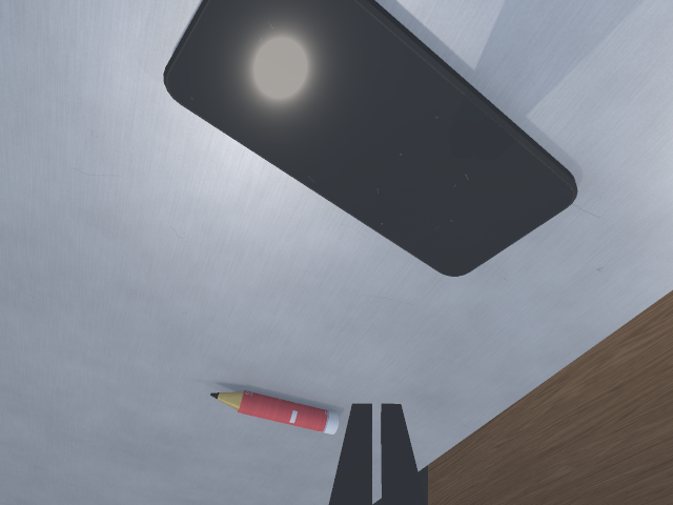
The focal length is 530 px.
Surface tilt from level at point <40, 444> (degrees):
0
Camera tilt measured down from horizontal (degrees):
44
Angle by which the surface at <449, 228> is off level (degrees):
0
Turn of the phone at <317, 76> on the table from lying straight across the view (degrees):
36
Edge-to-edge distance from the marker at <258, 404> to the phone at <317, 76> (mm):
157
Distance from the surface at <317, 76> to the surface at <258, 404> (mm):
232
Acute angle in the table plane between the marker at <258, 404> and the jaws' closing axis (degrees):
20
